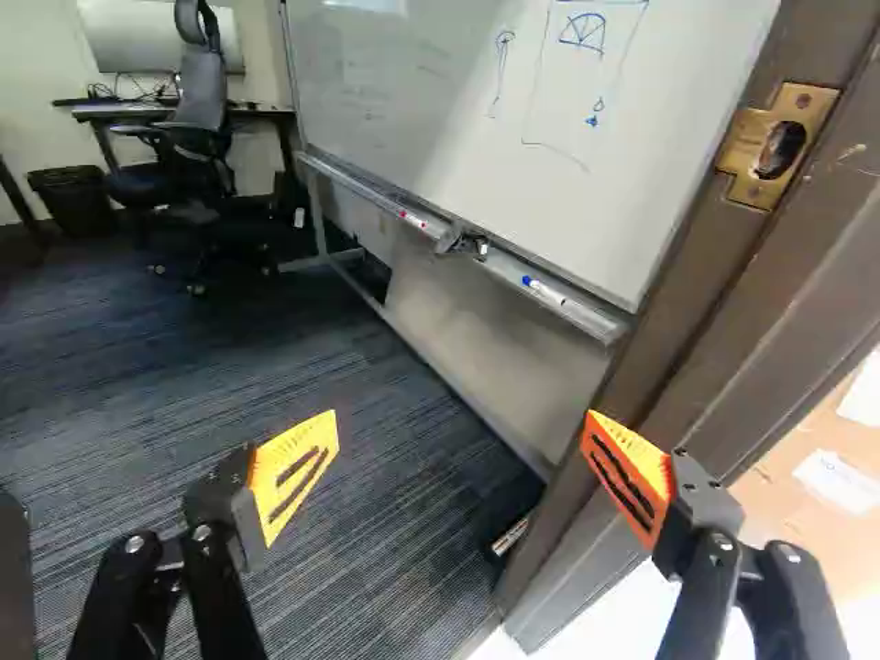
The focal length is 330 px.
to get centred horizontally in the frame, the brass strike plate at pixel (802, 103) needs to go left.
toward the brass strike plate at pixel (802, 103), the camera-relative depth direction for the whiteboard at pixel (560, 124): closer
